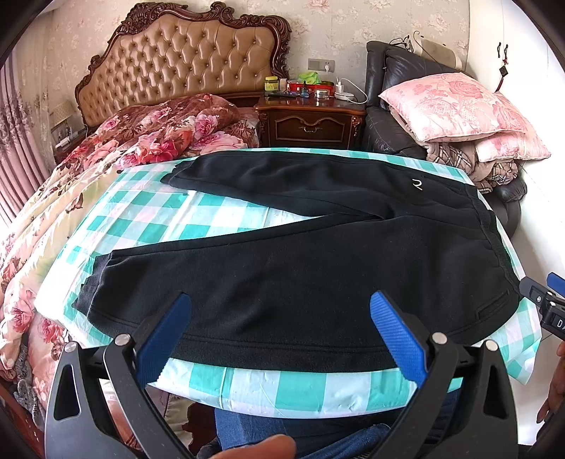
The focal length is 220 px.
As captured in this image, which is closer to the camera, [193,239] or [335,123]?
[193,239]

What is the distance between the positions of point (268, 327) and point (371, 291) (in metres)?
0.151

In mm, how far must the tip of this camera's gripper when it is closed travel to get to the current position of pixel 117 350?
97

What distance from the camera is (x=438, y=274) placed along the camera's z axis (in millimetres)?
285

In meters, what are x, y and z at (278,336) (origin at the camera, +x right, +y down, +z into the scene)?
(-0.003, 0.131, 0.253)

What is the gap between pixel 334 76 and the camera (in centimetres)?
116.3

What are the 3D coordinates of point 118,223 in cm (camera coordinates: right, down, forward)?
(-40.4, -2.3, 43.2)

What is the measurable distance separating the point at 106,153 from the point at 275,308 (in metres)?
1.296

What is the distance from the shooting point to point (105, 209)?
47.5cm

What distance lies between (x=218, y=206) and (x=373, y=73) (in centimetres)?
117.6

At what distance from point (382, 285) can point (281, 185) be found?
0.288 m

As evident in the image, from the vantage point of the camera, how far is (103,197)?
52.3cm

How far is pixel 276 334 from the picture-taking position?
25.5cm

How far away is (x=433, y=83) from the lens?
0.605m

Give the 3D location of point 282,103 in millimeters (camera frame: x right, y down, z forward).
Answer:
(5, -685, 1016)

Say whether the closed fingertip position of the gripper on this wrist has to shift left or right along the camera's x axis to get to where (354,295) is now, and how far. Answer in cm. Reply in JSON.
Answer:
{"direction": "right", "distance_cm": 10.3}

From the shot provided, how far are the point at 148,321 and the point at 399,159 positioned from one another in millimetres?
683

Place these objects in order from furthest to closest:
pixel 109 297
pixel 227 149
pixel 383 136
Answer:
pixel 227 149 → pixel 383 136 → pixel 109 297

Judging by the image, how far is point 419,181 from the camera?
45.4cm

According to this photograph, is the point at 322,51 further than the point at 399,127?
Yes

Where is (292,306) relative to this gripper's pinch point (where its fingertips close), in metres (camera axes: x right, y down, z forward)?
(0.015, 0.065, 0.151)

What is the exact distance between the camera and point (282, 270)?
32.1cm

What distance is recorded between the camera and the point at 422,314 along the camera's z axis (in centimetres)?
25.0

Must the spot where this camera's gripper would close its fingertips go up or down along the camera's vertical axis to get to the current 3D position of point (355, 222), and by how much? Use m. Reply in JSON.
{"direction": "up", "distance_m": 0.053}

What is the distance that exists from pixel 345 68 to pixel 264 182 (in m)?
1.266

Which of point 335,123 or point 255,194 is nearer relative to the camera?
point 255,194

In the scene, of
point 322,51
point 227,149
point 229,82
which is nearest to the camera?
point 227,149
